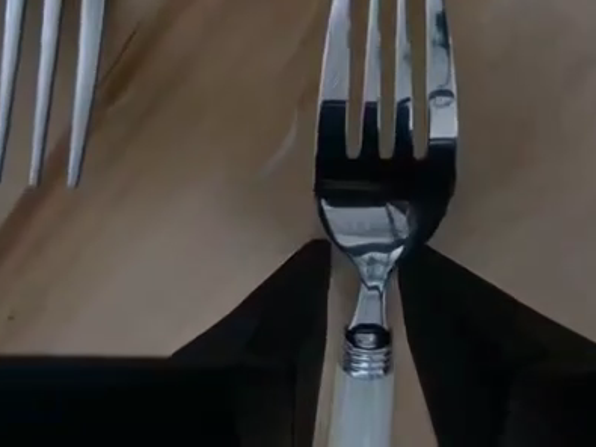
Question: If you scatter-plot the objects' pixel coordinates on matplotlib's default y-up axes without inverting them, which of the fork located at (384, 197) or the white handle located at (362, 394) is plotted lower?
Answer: the fork

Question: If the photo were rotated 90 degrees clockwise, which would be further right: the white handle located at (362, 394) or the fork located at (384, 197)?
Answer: the fork

